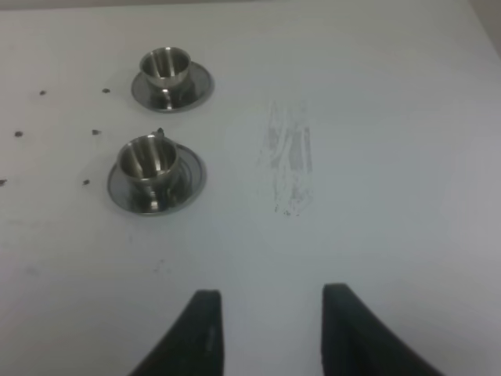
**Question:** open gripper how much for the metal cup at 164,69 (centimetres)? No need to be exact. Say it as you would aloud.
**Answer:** six centimetres

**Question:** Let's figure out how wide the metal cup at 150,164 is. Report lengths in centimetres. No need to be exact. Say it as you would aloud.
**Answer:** five centimetres

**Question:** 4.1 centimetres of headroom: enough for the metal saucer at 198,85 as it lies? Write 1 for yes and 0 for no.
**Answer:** 1

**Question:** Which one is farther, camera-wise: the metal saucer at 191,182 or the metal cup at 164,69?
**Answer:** the metal cup

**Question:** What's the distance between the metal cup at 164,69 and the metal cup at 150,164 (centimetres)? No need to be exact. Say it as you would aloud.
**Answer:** fifteen centimetres

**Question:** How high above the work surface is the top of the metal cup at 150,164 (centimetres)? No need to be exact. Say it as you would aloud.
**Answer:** four centimetres

